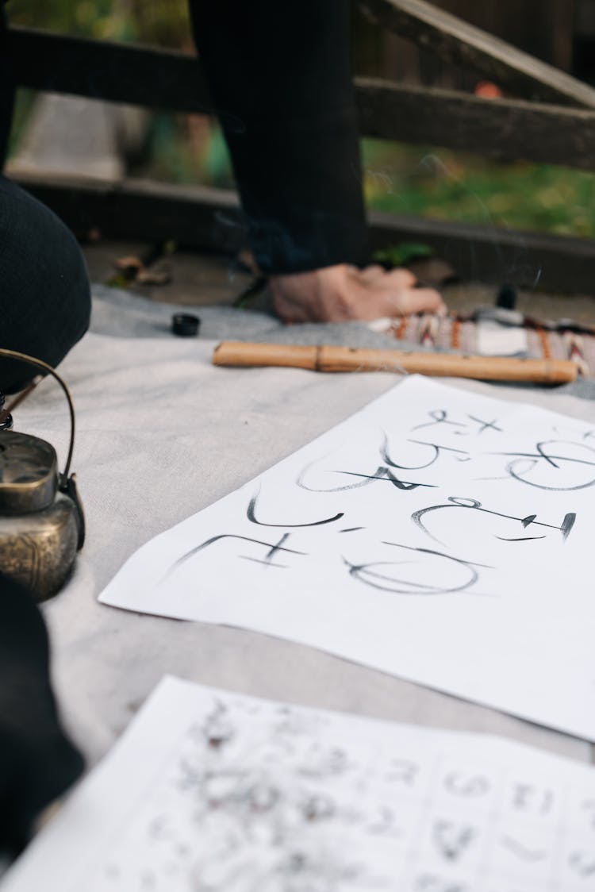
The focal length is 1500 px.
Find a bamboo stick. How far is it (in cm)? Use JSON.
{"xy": [394, 362], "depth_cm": 160.9}
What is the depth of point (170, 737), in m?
1.088
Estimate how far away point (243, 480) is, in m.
1.372
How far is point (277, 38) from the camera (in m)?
1.760
